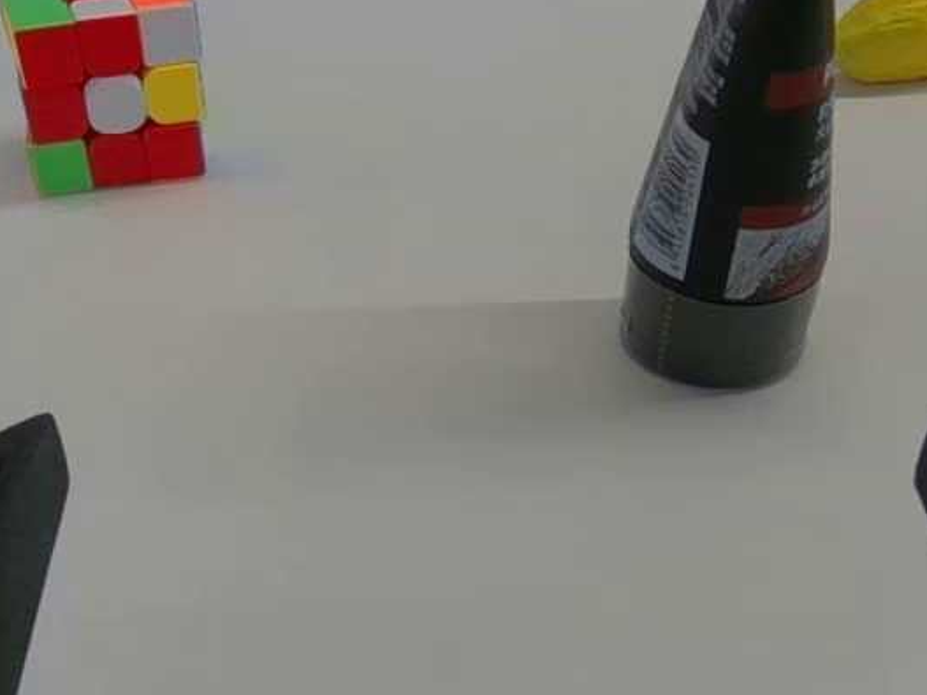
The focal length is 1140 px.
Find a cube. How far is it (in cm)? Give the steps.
Position in the image: (102, 16)
Edge pixels: (20, 87), (201, 60)
Span in the image = sqrt((201 - 20)^2 + (87 - 60)^2) = 183 px
Actual span ≈ 5.6 cm
Depth = focal length * actual span / span in the image = 1140 * 5.6 / 183 = 34.9 cm
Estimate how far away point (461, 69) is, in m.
0.449
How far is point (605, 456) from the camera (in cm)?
26.7
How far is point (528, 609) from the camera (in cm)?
23.1
